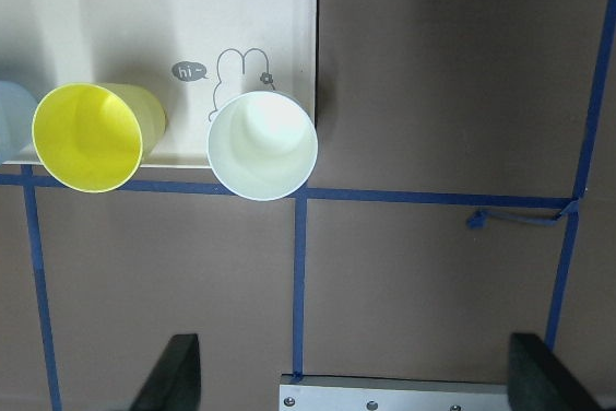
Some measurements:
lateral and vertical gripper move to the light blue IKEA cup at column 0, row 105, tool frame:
left: 9.7 inches; up: 2.9 inches
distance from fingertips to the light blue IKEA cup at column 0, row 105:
13.3 inches
